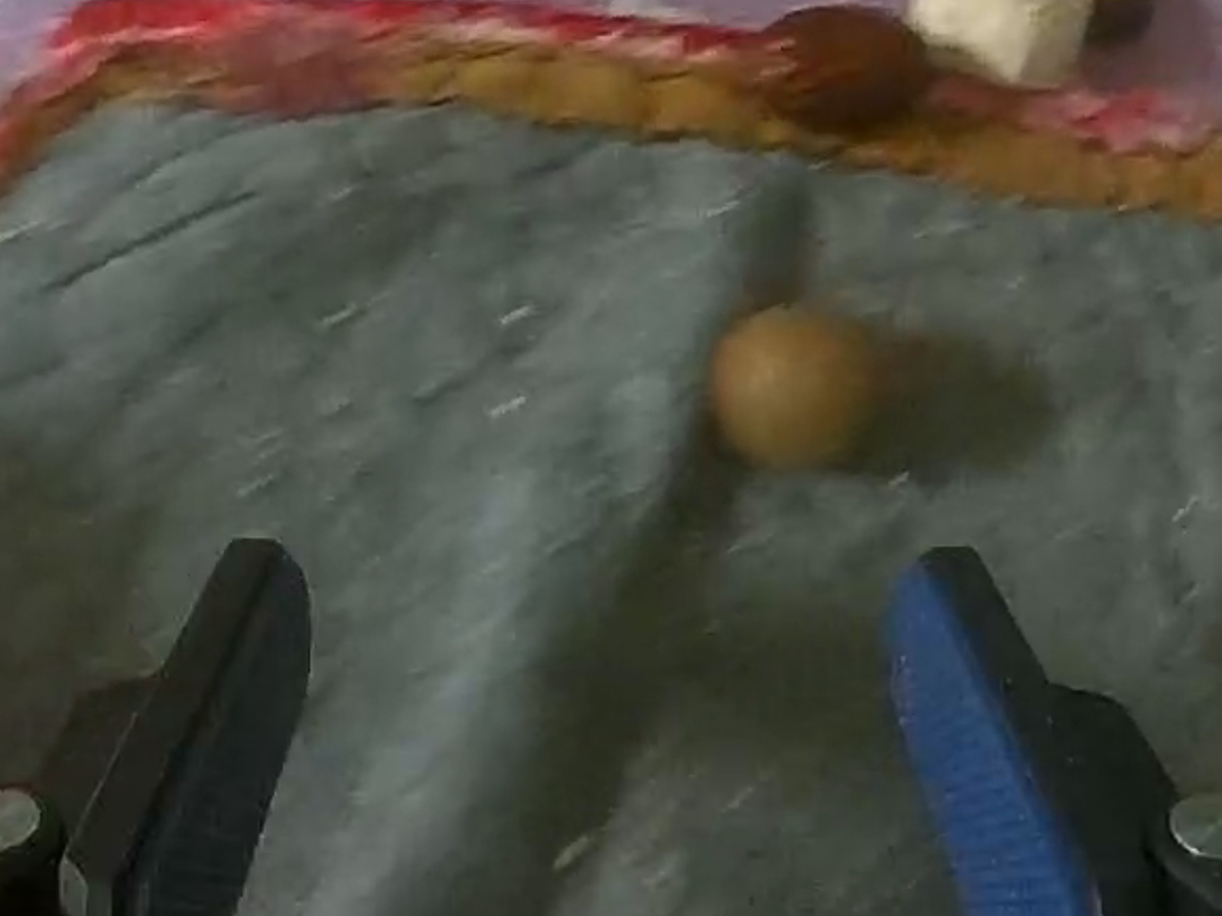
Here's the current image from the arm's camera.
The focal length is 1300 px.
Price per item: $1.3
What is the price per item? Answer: $1.3
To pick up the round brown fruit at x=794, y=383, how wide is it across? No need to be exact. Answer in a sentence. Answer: My estimate is 2 cm.
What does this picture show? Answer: A blurry view between two gripper fingers shows a round tan object on a wrinkled grey cloth with a red and golden-brown border, with a dark reddish-brown object and a whitish one near the far edge.
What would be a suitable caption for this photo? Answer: A gripper approaches a round tan object on a grey cloth.
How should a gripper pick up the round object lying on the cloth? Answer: Center the fingers on either side of it and close gently so it doesn't roll away or get crushed.
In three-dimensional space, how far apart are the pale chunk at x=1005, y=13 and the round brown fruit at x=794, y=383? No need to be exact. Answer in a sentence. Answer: They're about 8 cm apart.
